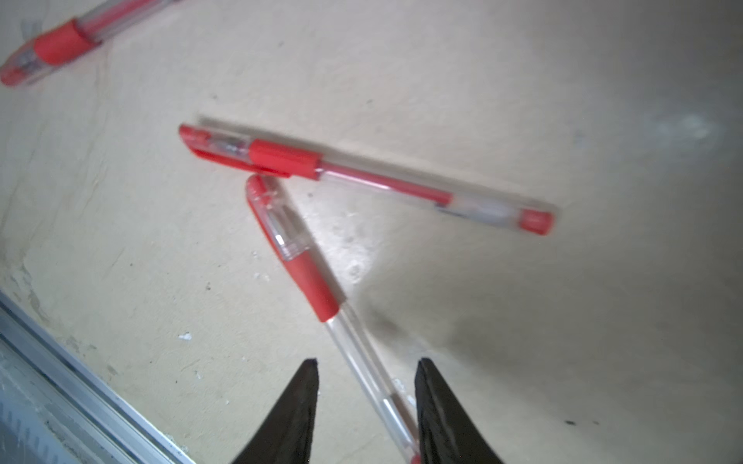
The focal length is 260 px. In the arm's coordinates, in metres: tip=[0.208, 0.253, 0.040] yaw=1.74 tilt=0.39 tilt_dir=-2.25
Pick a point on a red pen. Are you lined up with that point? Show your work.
Red pen: at (290, 240)
Spot straight below the gripper: (379, 337)
Offset right in the image ≈ -0.037 m
Offset up in the image ≈ 0.042 m
Image right, in the arm's axes = (cos(yaw), sin(yaw)) = (cos(1.74), sin(1.74)) = (-0.168, 0.986)
Image up, in the arm's axes = (-sin(yaw), cos(yaw)) = (-0.986, -0.168)
Move = offset right * image right + offset up * image up = -0.037 * (-0.168, 0.986) + 0.042 * (-0.986, -0.168) = (-0.035, -0.044) m
New position = tip + move = (0.208, 0.253) + (-0.035, -0.044) = (0.173, 0.209) m
Length of the move = sqrt((-0.035)^2 + (-0.044)^2) = 0.056 m
Lined up (within 0.02 m)? 0.056 >= 0.02, so no
